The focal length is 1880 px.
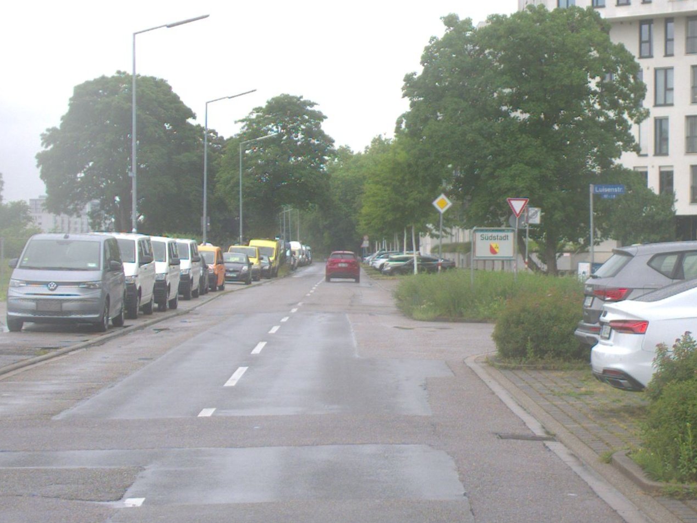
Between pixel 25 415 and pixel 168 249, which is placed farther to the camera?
pixel 168 249

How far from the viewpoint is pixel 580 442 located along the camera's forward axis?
1560cm

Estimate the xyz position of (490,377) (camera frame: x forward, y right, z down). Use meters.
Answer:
(22.17, 1.67, 1.36)

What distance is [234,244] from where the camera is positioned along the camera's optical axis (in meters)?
74.3

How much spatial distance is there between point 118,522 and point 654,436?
20.0 ft

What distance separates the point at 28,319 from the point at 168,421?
67.6ft

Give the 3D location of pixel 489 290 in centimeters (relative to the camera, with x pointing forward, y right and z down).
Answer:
(4261, 319, 65)

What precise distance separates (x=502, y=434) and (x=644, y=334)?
2.13 metres

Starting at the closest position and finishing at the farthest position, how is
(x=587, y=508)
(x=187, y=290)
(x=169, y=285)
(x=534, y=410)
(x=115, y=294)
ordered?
(x=587, y=508)
(x=534, y=410)
(x=115, y=294)
(x=169, y=285)
(x=187, y=290)

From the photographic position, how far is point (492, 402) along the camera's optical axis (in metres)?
18.9

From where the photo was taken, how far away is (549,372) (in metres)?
23.0

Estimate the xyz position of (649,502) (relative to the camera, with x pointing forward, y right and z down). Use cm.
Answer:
(1176, 188, 149)

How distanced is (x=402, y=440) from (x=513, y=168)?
214 feet

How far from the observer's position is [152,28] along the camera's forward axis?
58973 millimetres

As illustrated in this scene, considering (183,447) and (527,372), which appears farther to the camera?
(527,372)

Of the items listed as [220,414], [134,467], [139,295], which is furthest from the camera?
[139,295]

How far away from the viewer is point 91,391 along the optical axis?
2021 cm

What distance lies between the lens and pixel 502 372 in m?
23.5

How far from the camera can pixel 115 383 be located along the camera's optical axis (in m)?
21.0

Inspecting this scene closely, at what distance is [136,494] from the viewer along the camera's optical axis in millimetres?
11868

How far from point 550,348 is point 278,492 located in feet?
42.7

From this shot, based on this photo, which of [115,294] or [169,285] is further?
[169,285]

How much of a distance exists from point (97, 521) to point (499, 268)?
128ft
